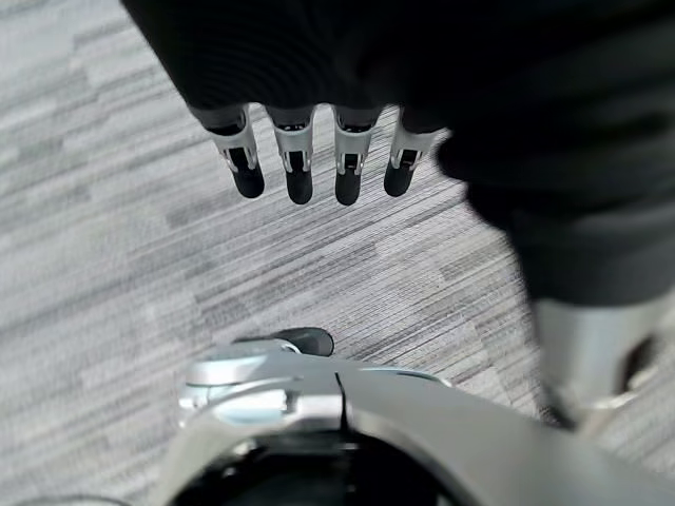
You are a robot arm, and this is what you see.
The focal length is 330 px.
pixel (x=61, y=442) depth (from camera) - 56.3 cm
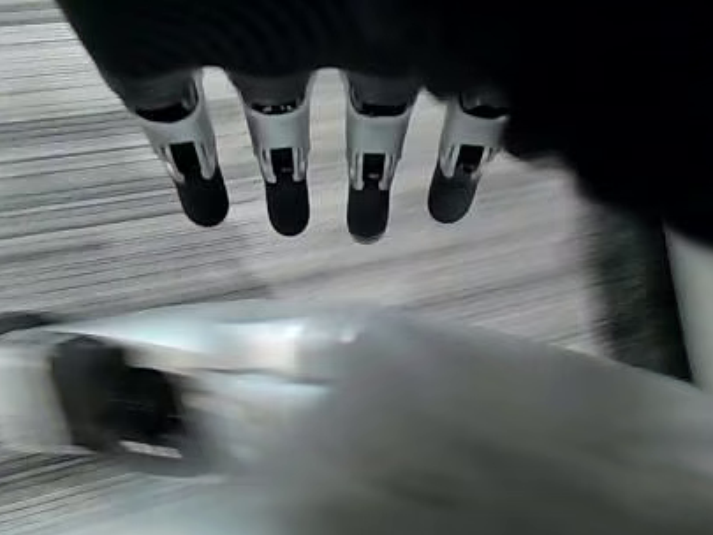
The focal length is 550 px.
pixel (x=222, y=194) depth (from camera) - 19.3 cm
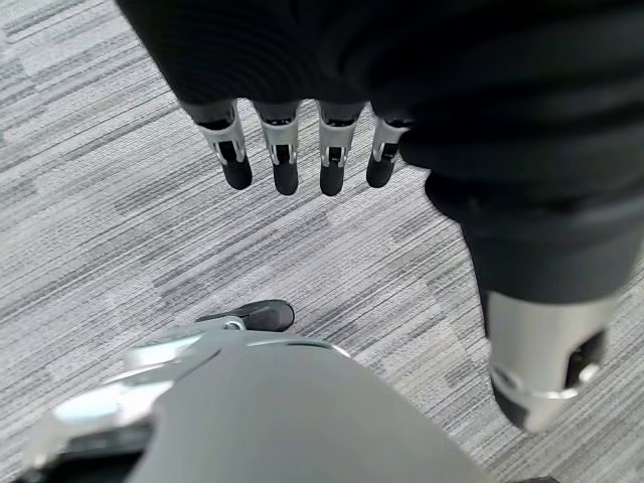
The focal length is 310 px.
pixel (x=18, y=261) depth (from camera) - 53.5 cm
